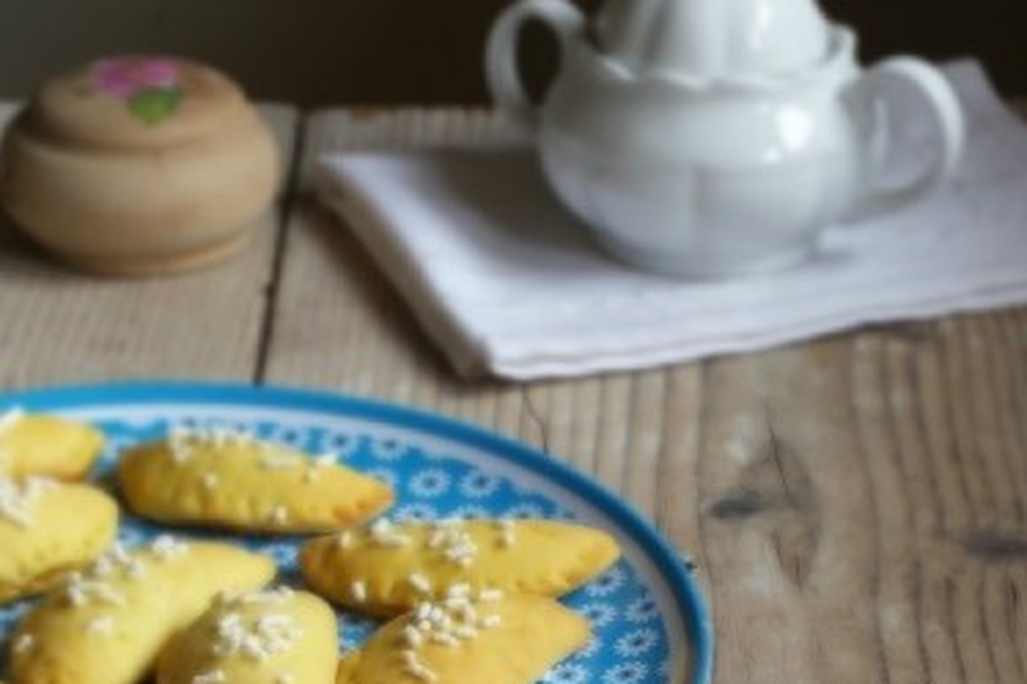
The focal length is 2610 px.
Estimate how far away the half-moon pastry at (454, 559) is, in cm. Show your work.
Edges: (300, 577), (618, 543)
Actual size ≈ 13.9 cm
Size in the image = sqrt((618 - 300)^2 + (577 - 543)^2) = 320 px
Depth = focal length * actual size / size in the image = 2610 * 13.9 / 320 = 113.4 cm
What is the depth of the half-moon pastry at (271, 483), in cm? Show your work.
Edges: (115, 471), (393, 497)
Actual size ≈ 12.8 cm
Size in the image = sqrt((393 - 115)^2 + (497 - 471)^2) = 279 px
Depth = focal length * actual size / size in the image = 2610 * 12.8 / 279 = 119.7 cm
